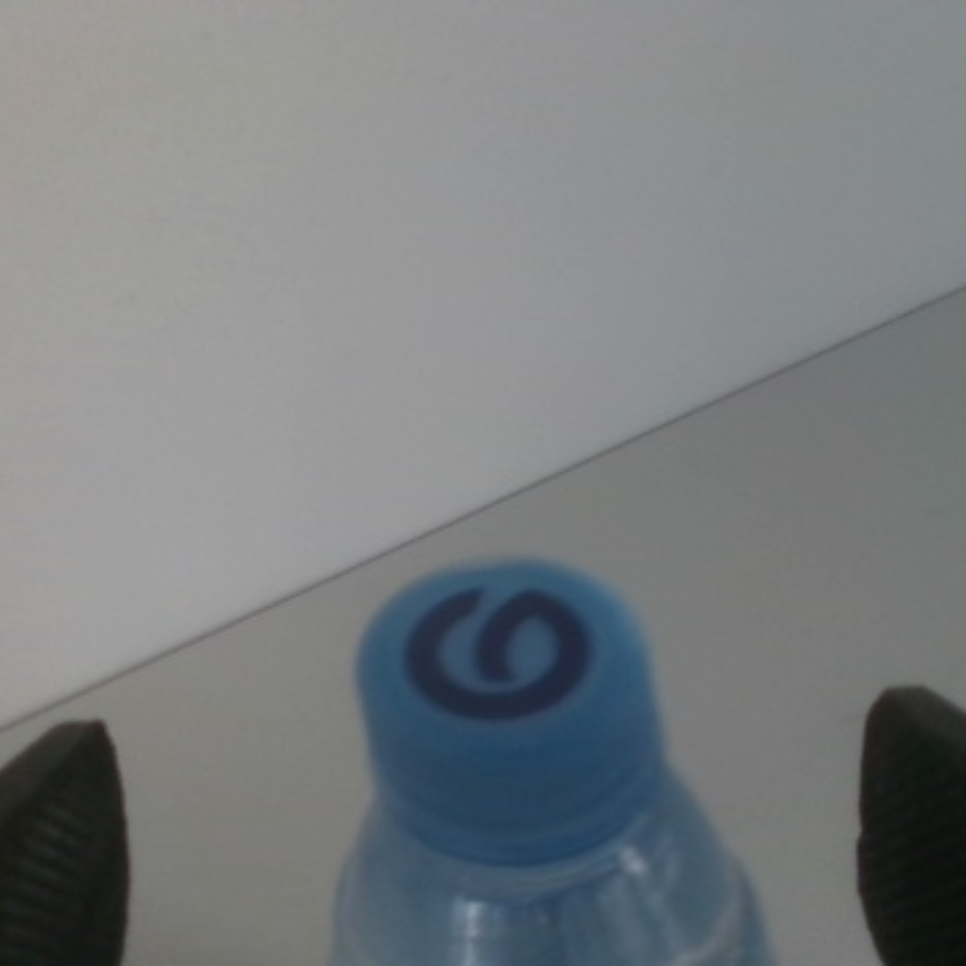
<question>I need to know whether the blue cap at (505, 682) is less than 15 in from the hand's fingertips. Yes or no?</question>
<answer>yes</answer>
